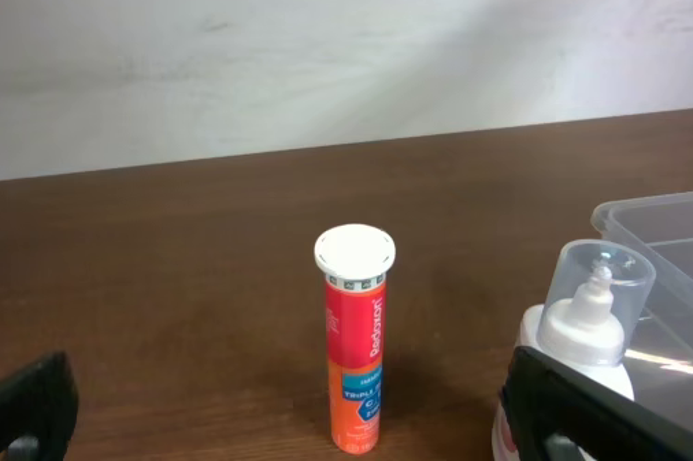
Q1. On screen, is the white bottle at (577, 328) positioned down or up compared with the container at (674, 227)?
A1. down

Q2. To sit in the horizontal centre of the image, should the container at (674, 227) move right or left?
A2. left

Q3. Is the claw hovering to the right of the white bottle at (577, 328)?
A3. no

